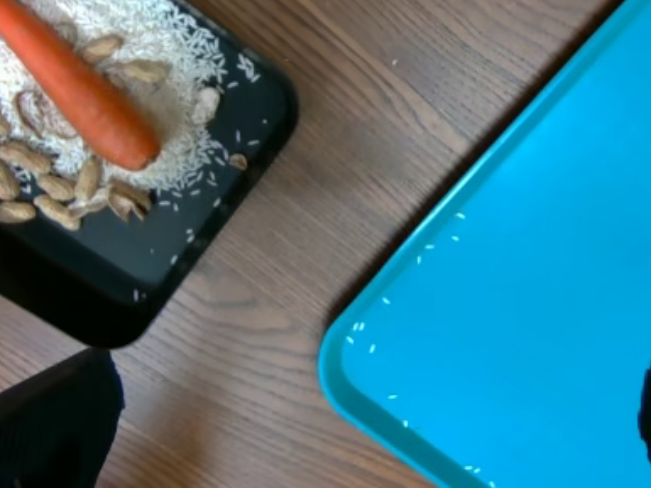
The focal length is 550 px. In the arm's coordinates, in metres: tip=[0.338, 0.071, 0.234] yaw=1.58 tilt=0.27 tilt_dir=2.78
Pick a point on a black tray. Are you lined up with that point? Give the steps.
Black tray: at (93, 277)
Going straight down, the gripper lands at: (340, 162)
Offset right in the image ≈ -0.149 m
Offset up in the image ≈ -0.069 m
Image right, in the arm's axes = (cos(yaw), sin(yaw)) = (cos(1.58), sin(1.58)) = (-0.009, 1.000)
Image up, in the arm's axes = (-sin(yaw), cos(yaw)) = (-1.000, -0.009)
Move = offset right * image right + offset up * image up = -0.149 * (-0.009, 1.000) + (-0.069) * (-1.000, -0.009) = (0.070, -0.148) m
Target = tip + move = (0.338, 0.071) + (0.070, -0.148) = (0.408, -0.077) m
Length of the move = sqrt(0.070^2 + (-0.148)^2) = 0.164 m
Lined up (within 0.02 m)? 0.164 >= 0.02, so no
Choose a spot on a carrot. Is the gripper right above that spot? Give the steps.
Carrot: at (112, 125)
Going straight down, the gripper lands at: (340, 162)
Offset right in the image ≈ -0.117 m
Offset up in the image ≈ 0.025 m
Image right, in the arm's axes = (cos(yaw), sin(yaw)) = (cos(1.58), sin(1.58)) = (-0.009, 1.000)
Image up, in the arm's axes = (-sin(yaw), cos(yaw)) = (-1.000, -0.009)
Move = offset right * image right + offset up * image up = -0.117 * (-0.009, 1.000) + 0.025 * (-1.000, -0.009) = (-0.024, -0.117) m
Target = tip + move = (0.338, 0.071) + (-0.024, -0.117) = (0.314, -0.046) m
Length of the move = sqrt((-0.024)^2 + (-0.117)^2) = 0.119 m
Lined up (within 0.02 m)? 0.119 >= 0.02, so no
